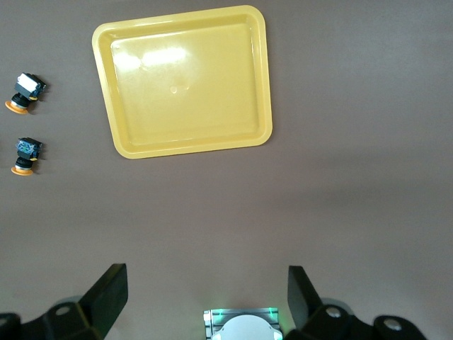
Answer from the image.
1. How wide does the yellow tray measure in meters? Round it.
0.33 m
